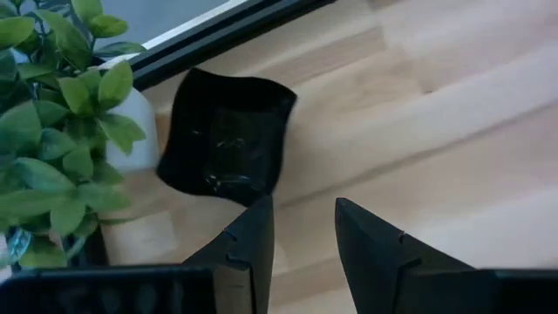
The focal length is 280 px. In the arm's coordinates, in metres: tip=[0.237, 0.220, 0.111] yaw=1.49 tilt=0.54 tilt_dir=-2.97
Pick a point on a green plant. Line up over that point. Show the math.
Green plant: at (52, 131)
Spot straight below the gripper: (316, 208)
Offset right in the image ≈ -0.119 m
Offset up in the image ≈ 0.035 m
Image right, in the arm's axes = (cos(yaw), sin(yaw)) = (cos(1.49), sin(1.49)) = (0.081, 0.997)
Image up, in the arm's axes = (-sin(yaw), cos(yaw)) = (-0.997, 0.081)
Move = offset right × image right + offset up × image up = -0.119 × (0.081, 0.997) + 0.035 × (-0.997, 0.081) = (-0.045, -0.116) m
Goal = tip + move = (0.237, 0.220) + (-0.045, -0.116) = (0.192, 0.104) m
Length of the move = √((-0.045)² + (-0.116)²) = 0.124 m
Lined up to begin with (within 0.02 m)? 0.124 ≥ 0.02, so no
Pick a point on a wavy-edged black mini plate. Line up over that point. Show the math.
Wavy-edged black mini plate: at (226, 143)
Spot straight below the gripper: (316, 208)
Offset right in the image ≈ -0.065 m
Offset up in the image ≈ 0.048 m
Image right, in the arm's axes = (cos(yaw), sin(yaw)) = (cos(1.49), sin(1.49)) = (0.081, 0.997)
Image up, in the arm's axes = (-sin(yaw), cos(yaw)) = (-0.997, 0.081)
Move = offset right × image right + offset up × image up = -0.065 × (0.081, 0.997) + 0.048 × (-0.997, 0.081) = (-0.053, -0.061) m
Goal = tip + move = (0.237, 0.220) + (-0.053, -0.061) = (0.184, 0.159) m
Length of the move = √((-0.053)² + (-0.061)²) = 0.081 m
Lined up to begin with (within 0.02 m)? 0.081 ≥ 0.02, so no
